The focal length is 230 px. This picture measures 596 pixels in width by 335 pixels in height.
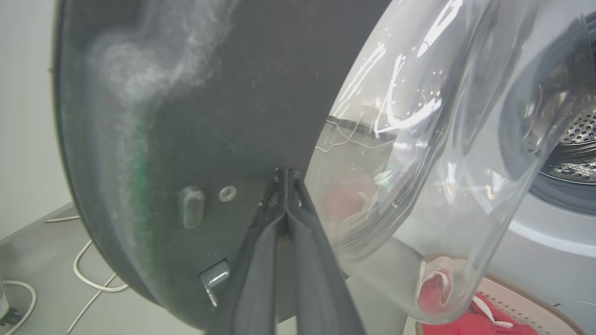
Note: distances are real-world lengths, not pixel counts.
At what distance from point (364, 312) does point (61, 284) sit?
76.7 cm

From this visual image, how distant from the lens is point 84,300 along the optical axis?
1.731 ft

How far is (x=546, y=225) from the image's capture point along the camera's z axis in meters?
0.405

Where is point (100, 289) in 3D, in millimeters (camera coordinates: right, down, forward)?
(-485, 319, 545)

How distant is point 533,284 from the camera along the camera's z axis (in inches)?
17.94

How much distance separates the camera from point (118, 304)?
52.1 centimetres

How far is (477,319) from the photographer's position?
1.407ft

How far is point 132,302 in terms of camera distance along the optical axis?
1.726ft

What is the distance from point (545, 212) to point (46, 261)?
1195 millimetres

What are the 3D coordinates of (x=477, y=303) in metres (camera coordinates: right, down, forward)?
(0.374, 0.293, 0.449)

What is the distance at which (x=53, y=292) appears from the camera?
1.763 feet

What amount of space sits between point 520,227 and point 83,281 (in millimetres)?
1018

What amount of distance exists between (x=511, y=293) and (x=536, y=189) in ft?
0.719

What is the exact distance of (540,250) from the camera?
418 mm

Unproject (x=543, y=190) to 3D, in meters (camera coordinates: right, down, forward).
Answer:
(0.449, 0.052, 0.389)

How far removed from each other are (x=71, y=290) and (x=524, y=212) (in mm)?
1044

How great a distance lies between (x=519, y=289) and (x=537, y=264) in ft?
0.286

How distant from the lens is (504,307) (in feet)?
1.458
